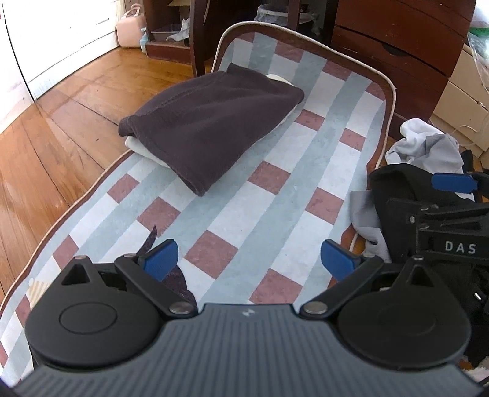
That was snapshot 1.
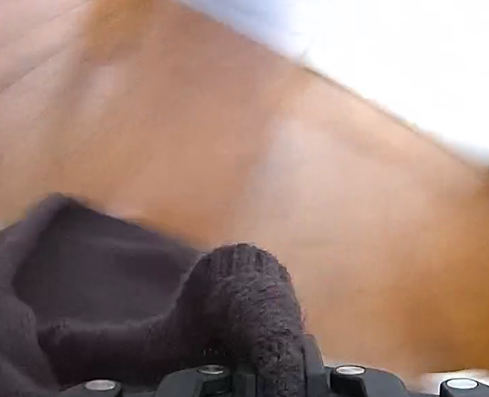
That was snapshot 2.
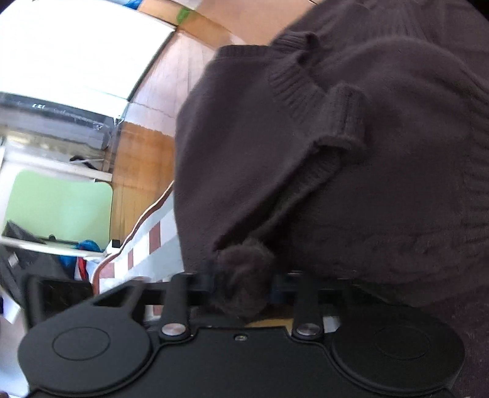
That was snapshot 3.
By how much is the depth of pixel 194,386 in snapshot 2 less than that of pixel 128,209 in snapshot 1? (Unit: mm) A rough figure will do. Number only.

370

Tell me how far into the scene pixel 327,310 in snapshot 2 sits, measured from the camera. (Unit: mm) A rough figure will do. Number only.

516

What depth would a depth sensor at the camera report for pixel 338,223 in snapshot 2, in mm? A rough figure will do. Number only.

672

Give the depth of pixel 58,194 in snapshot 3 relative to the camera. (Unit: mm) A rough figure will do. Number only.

894

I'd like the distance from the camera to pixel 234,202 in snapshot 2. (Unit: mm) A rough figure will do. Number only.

593

